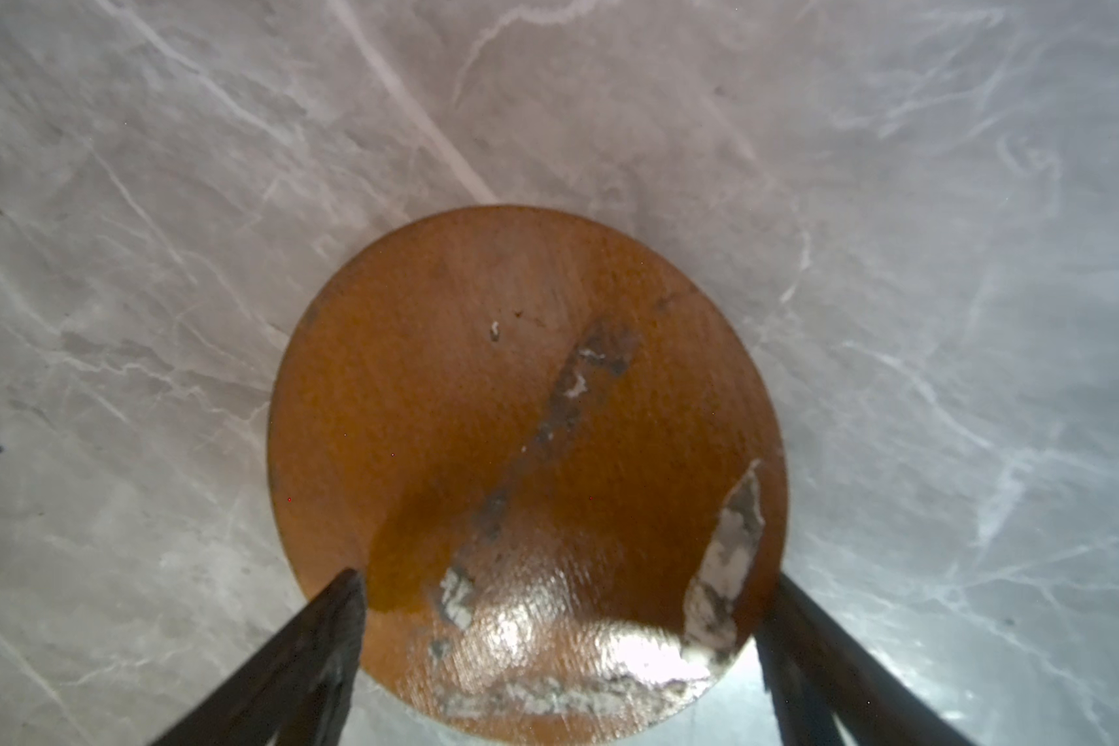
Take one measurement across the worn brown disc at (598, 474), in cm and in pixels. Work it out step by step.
True size ~ 10.3 cm
Edges: (269, 474), (785, 474)
Apparent size = 785 - 269 = 516 px
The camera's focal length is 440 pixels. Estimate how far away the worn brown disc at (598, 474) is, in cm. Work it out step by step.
Depth = focal length * true size / apparent size = 440 * 10.3 / 516 = 8.8 cm
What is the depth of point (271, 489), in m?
0.095
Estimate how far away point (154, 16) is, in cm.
9.8
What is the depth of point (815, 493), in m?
0.090
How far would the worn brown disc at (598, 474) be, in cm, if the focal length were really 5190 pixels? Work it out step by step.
Depth = focal length * true size / apparent size = 5190 * 10.3 / 516 = 103.6 cm
